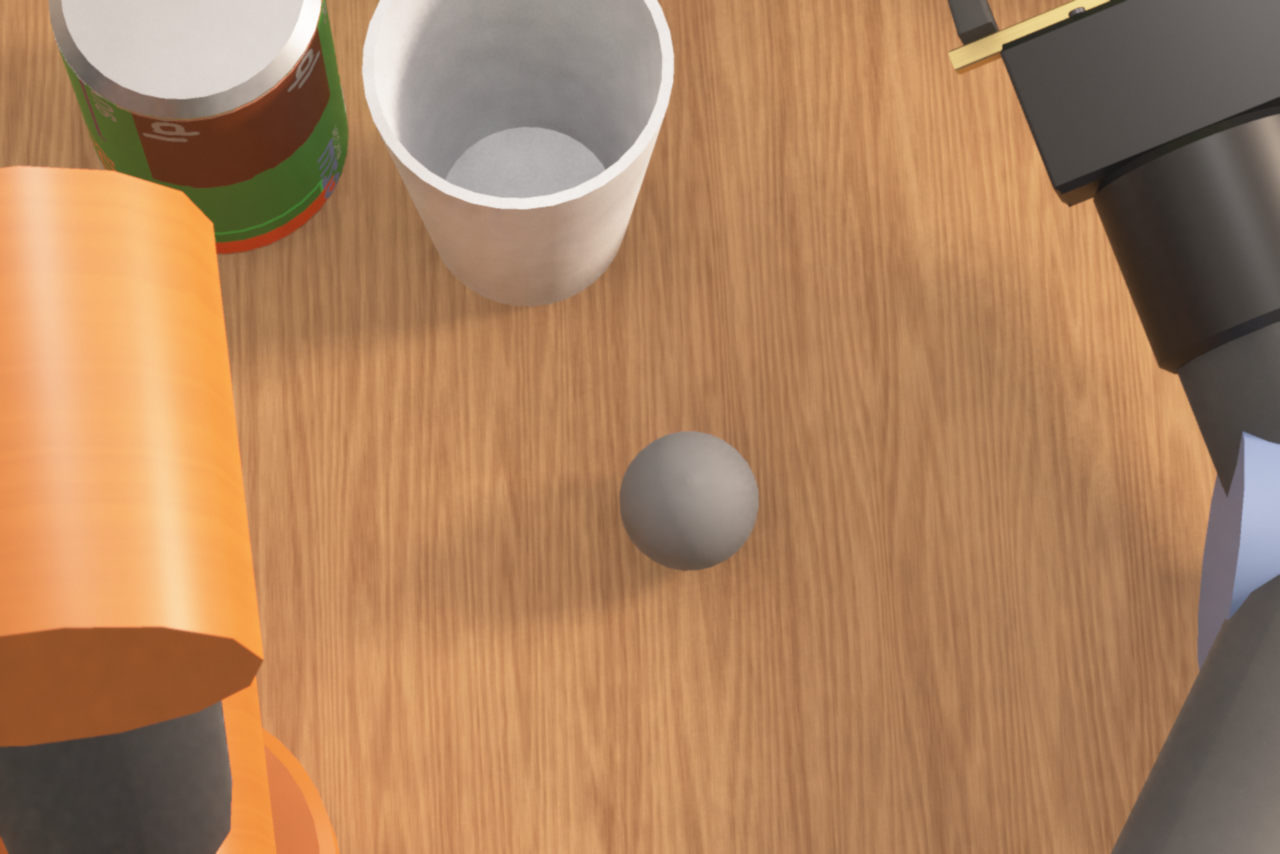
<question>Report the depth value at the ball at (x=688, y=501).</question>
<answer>1000 mm.</answer>
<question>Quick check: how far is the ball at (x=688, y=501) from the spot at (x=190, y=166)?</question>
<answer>166 mm.</answer>
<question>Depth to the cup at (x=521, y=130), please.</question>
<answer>1072 mm.</answer>
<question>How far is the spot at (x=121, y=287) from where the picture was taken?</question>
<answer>614 mm.</answer>
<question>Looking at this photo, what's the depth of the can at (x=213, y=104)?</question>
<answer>962 mm.</answer>
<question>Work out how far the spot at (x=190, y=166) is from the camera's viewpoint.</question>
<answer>995 mm.</answer>
